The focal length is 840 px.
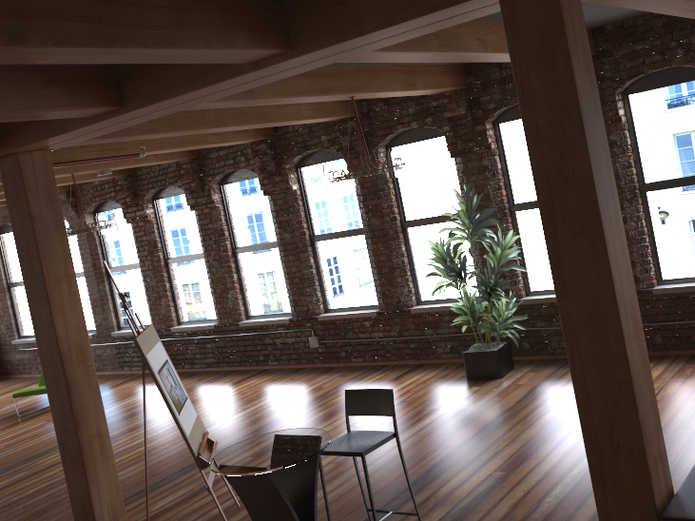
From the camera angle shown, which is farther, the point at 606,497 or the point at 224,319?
the point at 224,319

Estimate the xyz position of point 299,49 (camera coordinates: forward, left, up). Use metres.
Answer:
(4.54, 0.26, 1.15)

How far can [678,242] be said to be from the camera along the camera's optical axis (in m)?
8.55

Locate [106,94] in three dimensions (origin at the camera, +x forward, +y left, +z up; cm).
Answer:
(533, 155, 106)

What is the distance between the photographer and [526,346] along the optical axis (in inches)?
377

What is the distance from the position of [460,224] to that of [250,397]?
11.5 ft

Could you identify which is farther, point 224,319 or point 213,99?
point 224,319

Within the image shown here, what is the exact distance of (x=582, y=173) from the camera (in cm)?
389

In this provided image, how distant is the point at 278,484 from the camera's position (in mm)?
4736

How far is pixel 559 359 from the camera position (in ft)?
30.5

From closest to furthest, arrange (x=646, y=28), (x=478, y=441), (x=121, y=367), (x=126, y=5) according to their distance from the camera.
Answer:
(x=126, y=5) → (x=478, y=441) → (x=646, y=28) → (x=121, y=367)

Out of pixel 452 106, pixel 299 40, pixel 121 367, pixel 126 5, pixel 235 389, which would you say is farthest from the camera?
pixel 121 367

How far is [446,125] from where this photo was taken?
31.4 ft

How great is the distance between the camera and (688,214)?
8.44 metres

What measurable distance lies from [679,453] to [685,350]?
2.68 meters

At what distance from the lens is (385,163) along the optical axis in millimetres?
7442

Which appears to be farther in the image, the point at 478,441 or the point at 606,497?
the point at 478,441

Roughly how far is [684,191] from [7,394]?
11119mm

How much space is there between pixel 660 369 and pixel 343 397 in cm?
336

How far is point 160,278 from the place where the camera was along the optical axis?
13.0 m

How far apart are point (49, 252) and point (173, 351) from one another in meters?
6.67

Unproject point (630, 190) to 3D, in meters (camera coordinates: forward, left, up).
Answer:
(8.59, -2.89, 0.71)

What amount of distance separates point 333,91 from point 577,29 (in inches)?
141
